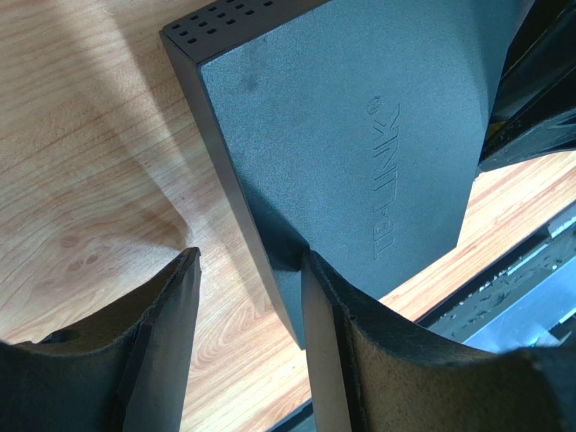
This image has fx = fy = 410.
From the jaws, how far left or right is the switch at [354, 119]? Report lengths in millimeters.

The arm's lateral step to align the jaws with the switch at [354, 119] is 30 millimeters to the right.

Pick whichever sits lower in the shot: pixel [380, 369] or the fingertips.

In the shot, pixel [380, 369] appears lower than the fingertips.

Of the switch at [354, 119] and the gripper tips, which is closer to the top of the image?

The switch at [354, 119] is nearer the top of the image than the gripper tips.

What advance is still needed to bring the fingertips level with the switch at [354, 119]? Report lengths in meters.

In the gripper's forward direction, the gap from the tips to the switch at [354, 119] measures 0.014 meters.

